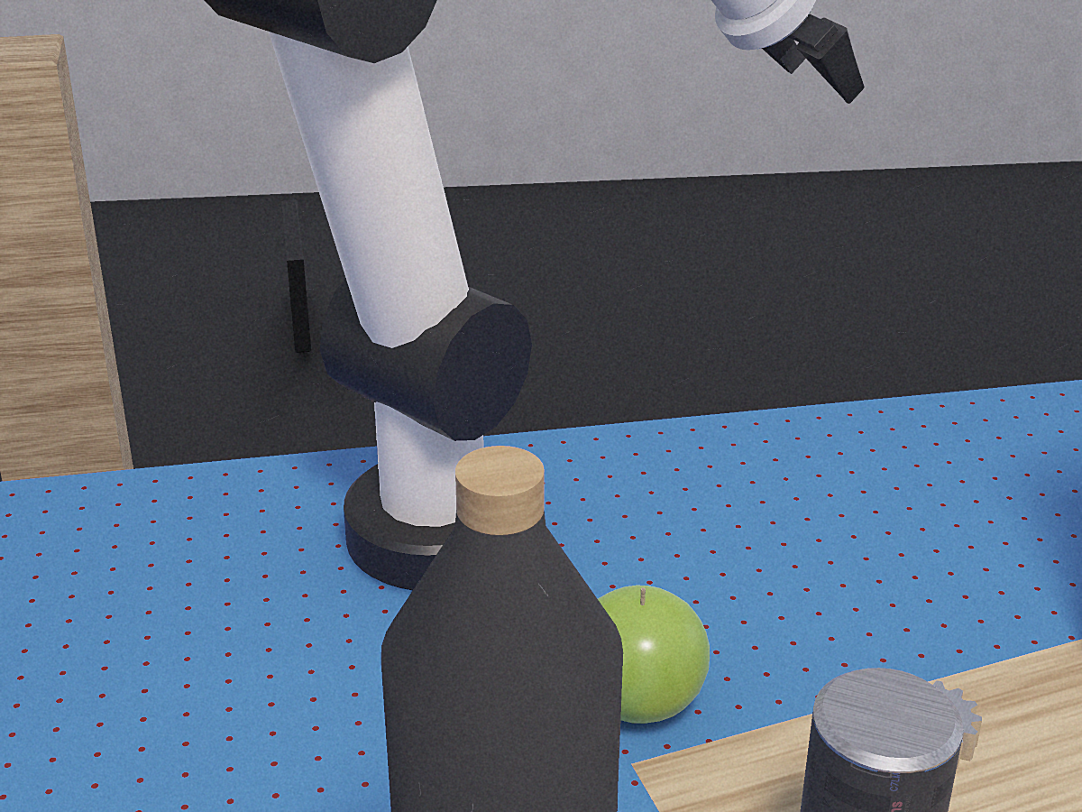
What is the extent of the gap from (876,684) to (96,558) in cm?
51.6

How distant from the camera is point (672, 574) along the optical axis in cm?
99.0

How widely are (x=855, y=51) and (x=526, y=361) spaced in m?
2.857

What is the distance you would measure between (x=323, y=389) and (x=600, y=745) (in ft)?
7.838

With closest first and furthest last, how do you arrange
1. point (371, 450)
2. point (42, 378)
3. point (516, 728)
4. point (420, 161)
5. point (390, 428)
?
1. point (516, 728)
2. point (420, 161)
3. point (390, 428)
4. point (371, 450)
5. point (42, 378)

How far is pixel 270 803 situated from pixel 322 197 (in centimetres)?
32.0

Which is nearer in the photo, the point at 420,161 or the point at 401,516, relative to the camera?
the point at 420,161

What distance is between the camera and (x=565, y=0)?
11.379 ft

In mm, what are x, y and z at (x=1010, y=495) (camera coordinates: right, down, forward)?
(313, 60, 1062)

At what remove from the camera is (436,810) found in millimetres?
570

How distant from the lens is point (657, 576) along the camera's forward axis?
98.8 cm

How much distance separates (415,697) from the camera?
1.808 feet

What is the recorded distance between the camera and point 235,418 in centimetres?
283.1

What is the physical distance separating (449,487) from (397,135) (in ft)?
0.787

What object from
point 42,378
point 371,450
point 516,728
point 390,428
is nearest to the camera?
point 516,728

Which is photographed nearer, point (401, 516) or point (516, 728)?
point (516, 728)

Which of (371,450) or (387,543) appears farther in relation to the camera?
(371,450)

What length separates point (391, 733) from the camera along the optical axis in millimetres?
575

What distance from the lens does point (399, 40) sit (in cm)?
76.9

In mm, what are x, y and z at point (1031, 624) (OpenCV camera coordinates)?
(292, 130, 950)

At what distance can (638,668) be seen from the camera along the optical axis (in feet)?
2.744

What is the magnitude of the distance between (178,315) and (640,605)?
8.006 ft

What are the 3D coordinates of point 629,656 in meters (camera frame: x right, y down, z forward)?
(0.047, 0.132, 0.837)
